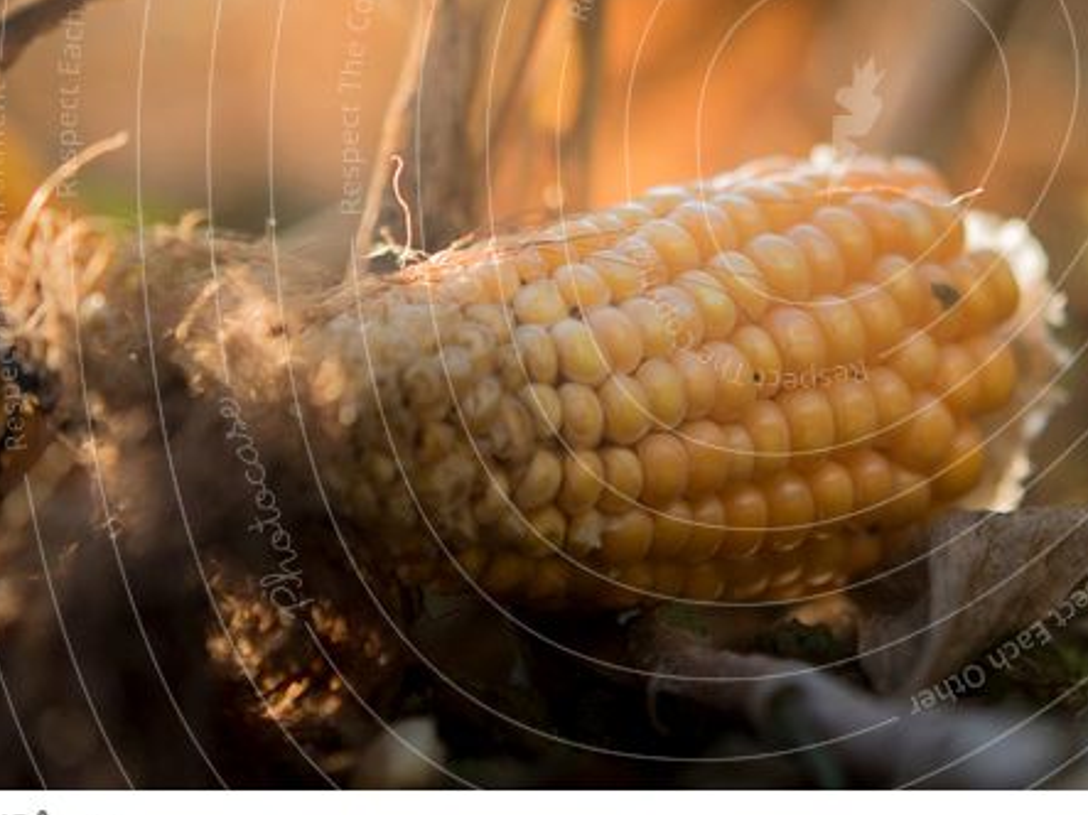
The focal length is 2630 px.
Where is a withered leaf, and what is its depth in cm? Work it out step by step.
Position in the image: (850, 718)
Opposite edges: (634, 654), (1062, 772)
Span in the image = sqrt((1062 - 634)^2 + (772 - 654)^2) = 444 px
True span: about 5.4 cm
Depth = focal length * true span / span in the image = 2630 * 5.4 / 444 = 32.0 cm
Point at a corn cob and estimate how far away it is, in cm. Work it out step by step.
Position in the image: (686, 386)
Opposite edges: (325, 460), (1040, 327)
Span in the image = sqrt((1040 - 325)^2 + (460 - 327)^2) = 727 px
True span: about 8.8 cm
Depth = focal length * true span / span in the image = 2630 * 8.8 / 727 = 31.8 cm
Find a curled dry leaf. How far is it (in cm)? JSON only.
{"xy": [976, 587], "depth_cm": 32.0}
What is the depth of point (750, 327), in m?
0.32
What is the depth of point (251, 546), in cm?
31.1
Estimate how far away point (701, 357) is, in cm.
31.4
